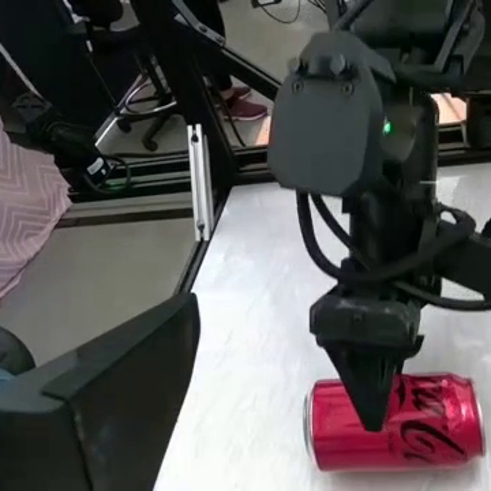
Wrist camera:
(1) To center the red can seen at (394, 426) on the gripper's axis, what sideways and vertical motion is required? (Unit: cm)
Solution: 4.9 cm right, 17.0 cm down
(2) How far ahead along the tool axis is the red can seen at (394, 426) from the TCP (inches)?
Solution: 5.9 in
